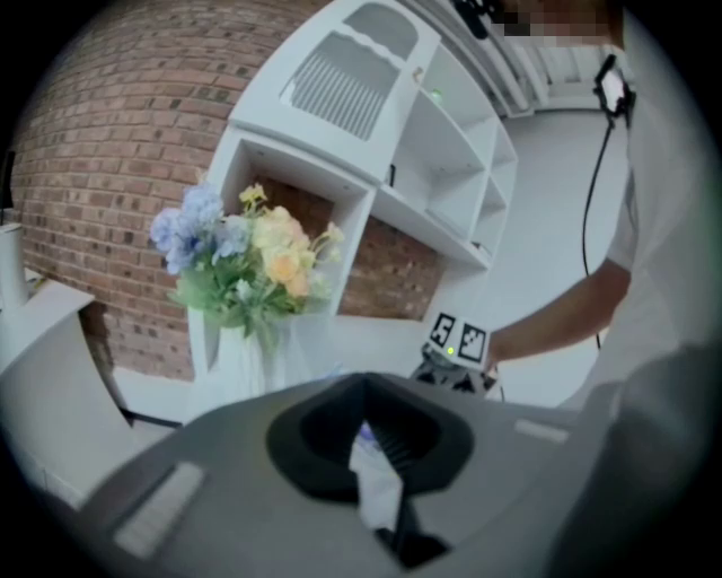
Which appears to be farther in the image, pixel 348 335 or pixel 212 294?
pixel 348 335

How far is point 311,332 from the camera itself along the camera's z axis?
0.293 metres

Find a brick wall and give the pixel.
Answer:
[103, 171]

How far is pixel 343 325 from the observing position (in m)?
0.331

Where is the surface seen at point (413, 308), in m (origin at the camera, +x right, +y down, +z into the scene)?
(0.307, 0.114, 0.997)

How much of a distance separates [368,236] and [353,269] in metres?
0.152

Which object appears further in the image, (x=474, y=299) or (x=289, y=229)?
(x=474, y=299)

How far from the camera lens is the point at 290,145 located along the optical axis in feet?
0.736

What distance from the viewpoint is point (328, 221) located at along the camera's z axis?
59.9 cm

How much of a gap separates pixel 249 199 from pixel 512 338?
0.457 meters

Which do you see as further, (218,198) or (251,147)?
(251,147)

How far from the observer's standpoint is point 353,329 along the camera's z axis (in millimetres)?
348

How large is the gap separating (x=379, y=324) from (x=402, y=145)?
0.674 meters

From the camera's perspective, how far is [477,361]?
0.205 metres

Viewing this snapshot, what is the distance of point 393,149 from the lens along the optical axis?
288 mm

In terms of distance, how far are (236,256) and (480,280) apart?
91.8cm

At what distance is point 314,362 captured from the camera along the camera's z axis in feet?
1.059

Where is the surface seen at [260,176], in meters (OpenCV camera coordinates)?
(-0.332, -0.367, 0.440)
